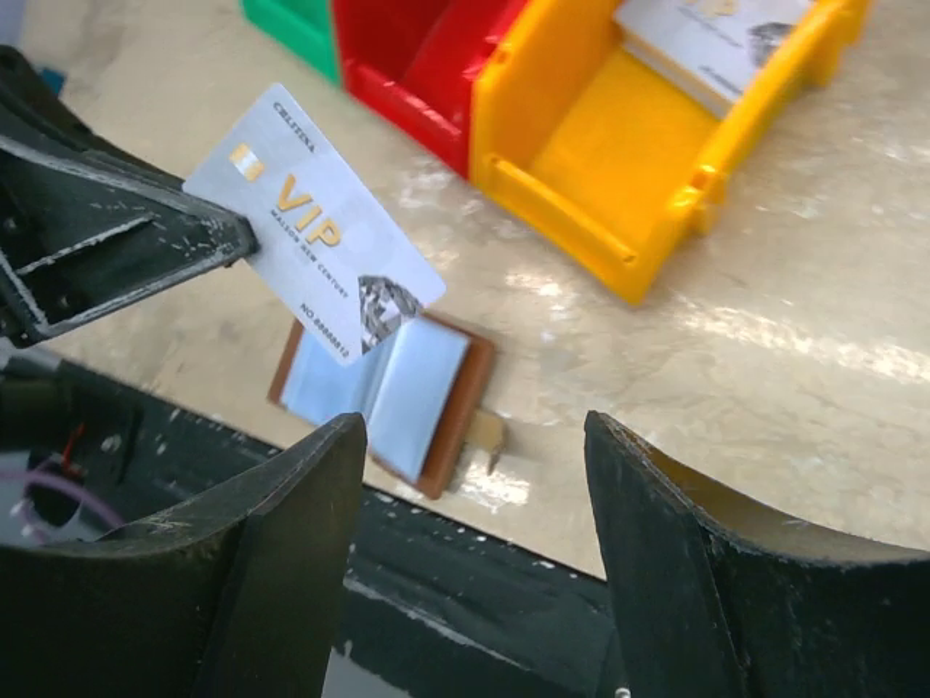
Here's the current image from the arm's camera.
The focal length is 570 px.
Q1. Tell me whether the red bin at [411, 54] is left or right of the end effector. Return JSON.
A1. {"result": "left"}

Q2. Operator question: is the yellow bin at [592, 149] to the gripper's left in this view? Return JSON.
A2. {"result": false}

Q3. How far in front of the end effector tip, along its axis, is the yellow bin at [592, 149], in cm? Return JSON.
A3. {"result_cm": 22}

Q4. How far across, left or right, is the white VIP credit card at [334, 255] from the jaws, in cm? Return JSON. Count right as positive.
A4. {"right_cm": -5}

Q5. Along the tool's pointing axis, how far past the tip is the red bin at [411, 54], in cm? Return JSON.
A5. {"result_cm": 31}

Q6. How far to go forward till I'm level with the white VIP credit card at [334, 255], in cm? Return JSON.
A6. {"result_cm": 7}

